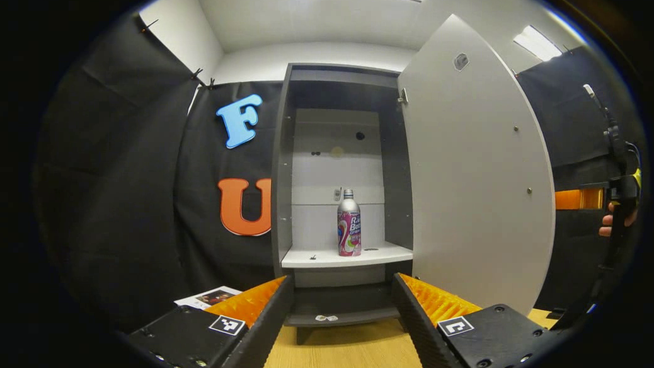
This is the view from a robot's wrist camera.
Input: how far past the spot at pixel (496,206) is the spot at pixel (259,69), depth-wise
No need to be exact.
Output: 119 centimetres
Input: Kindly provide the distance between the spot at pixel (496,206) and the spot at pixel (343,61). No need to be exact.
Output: 177 centimetres
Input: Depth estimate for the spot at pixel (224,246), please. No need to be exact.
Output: 80 centimetres
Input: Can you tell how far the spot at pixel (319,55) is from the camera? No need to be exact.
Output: 148 centimetres
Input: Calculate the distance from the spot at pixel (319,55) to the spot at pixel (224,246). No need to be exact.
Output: 181 centimetres
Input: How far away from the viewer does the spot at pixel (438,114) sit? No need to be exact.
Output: 36 centimetres
